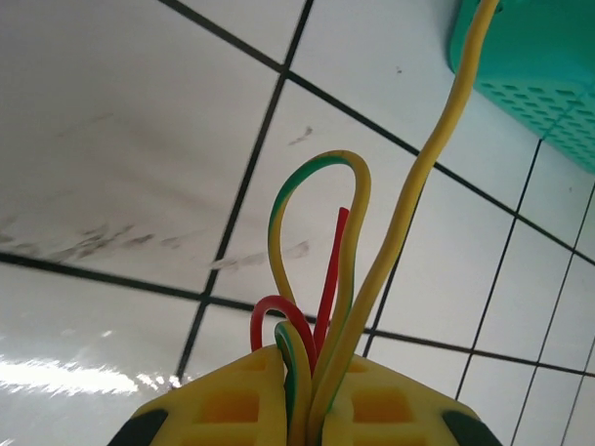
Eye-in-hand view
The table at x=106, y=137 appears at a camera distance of 13.2 centimetres.
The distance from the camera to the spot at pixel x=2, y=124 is 11.7 centimetres.
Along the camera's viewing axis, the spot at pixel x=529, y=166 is 26.7 centimetres out.
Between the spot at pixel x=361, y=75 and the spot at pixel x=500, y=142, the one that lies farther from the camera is the spot at pixel x=500, y=142.
